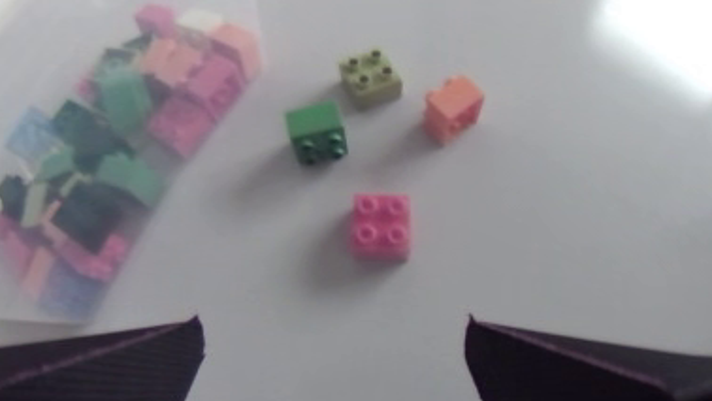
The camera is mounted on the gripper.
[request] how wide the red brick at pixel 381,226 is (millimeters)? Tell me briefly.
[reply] Just about 32 mm.
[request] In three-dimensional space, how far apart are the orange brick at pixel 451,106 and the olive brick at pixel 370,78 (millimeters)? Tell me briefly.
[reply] Straight line: 55 mm.
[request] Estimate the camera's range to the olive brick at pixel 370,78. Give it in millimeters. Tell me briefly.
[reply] 255 mm, roughly.
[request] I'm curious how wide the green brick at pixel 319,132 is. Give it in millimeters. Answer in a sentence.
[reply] That'd be about 31 mm.
